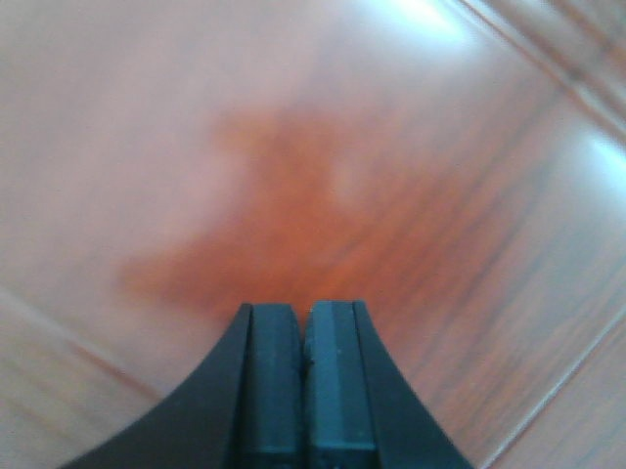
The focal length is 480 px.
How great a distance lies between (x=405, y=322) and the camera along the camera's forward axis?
156mm

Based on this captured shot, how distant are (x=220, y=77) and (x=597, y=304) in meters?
0.136

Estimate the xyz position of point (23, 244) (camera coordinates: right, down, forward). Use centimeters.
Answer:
(-8.4, 0.9, 14.7)

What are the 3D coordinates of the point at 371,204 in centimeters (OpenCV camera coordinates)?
(2.1, -0.3, 15.0)

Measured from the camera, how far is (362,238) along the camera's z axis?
0.498 ft

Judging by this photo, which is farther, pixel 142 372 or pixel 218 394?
pixel 142 372

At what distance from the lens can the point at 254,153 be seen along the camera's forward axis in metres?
0.147

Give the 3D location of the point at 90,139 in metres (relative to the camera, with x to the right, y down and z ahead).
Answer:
(-0.063, -0.022, 0.144)

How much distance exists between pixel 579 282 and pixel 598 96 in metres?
0.058

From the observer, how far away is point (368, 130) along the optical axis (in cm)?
14.7

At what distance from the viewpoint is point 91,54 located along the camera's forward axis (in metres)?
0.141

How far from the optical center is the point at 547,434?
0.160 meters

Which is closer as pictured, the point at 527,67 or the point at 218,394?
the point at 218,394

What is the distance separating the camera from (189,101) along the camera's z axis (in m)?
0.144

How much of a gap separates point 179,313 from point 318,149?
0.067 metres

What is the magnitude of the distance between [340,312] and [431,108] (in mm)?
74

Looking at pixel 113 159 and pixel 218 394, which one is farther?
pixel 113 159

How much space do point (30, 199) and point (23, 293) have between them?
29 mm

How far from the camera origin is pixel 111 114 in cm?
14.4

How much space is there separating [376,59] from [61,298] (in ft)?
0.392

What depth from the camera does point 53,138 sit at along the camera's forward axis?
14.4 centimetres
